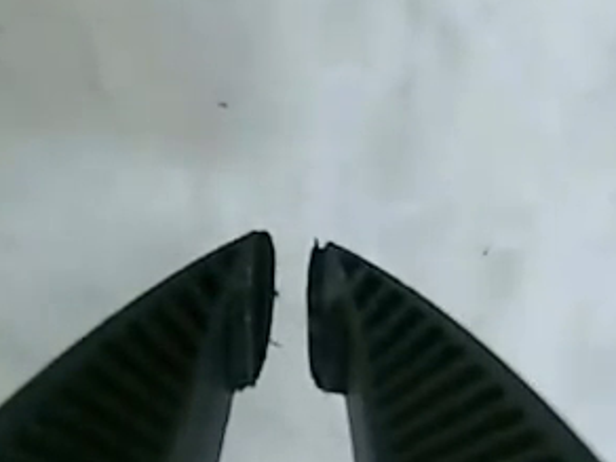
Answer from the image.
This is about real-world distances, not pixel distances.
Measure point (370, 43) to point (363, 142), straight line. 1.6 cm or so.
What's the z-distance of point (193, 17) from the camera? Somewhere near 13.5 cm.
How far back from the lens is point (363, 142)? 14.1 cm, roughly.
